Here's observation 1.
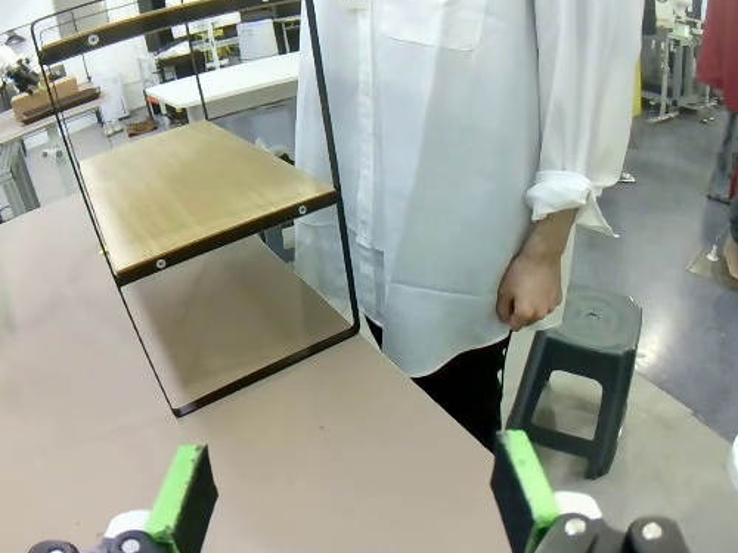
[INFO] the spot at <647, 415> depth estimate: 1.377 metres
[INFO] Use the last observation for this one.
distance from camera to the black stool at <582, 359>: 1.178 metres
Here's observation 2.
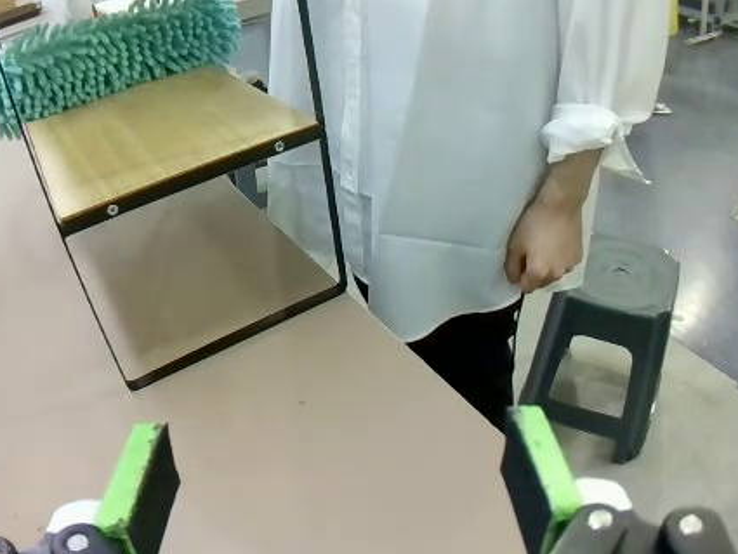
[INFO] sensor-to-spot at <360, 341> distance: 0.503 metres
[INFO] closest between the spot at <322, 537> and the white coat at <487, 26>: The spot at <322, 537>
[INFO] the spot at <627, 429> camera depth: 1.251 metres
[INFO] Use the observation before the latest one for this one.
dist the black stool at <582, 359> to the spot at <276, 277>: 0.832 metres
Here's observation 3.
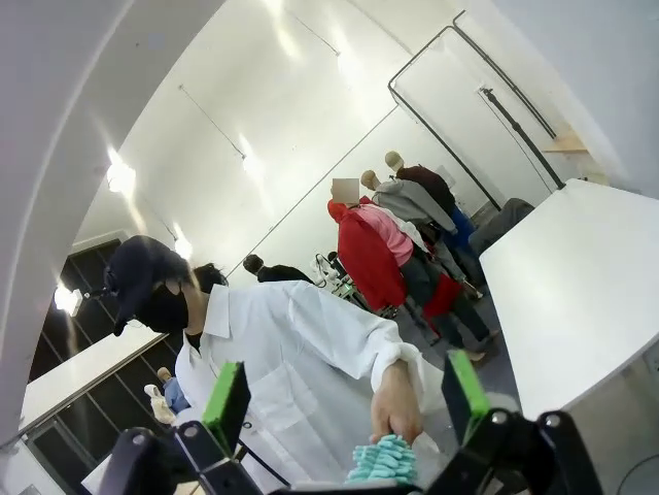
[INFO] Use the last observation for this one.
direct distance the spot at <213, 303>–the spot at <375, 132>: 4.424 metres
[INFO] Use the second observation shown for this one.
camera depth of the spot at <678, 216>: 2.015 metres
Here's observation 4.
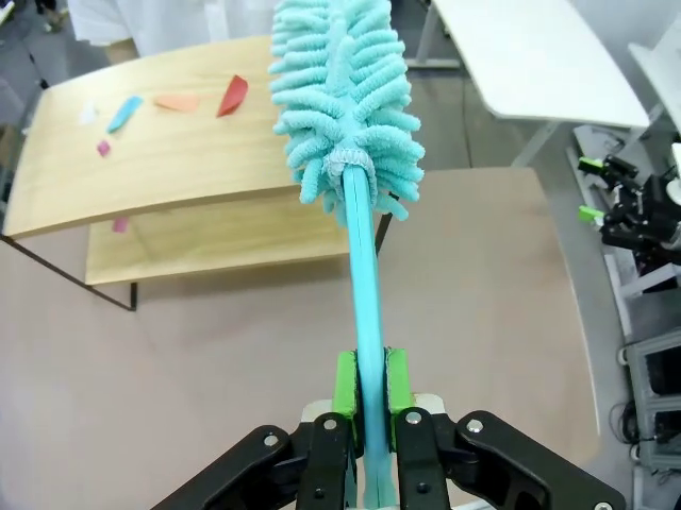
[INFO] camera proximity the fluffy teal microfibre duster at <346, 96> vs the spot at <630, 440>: The fluffy teal microfibre duster at <346, 96>
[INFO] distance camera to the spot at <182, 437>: 0.535 metres
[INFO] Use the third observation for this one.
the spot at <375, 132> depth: 4.784 metres
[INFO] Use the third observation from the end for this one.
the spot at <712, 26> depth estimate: 3.725 metres
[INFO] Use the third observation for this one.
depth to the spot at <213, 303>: 0.833 metres
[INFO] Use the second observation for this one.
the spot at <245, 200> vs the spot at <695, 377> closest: The spot at <245, 200>
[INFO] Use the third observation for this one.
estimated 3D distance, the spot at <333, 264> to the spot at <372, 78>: 2.589 metres
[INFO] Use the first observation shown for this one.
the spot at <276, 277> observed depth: 0.658 metres
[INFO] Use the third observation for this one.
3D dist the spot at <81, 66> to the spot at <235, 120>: 4.138 metres
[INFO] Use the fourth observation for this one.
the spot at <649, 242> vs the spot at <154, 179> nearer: The spot at <154, 179>
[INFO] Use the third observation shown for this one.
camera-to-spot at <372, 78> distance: 4.572 metres
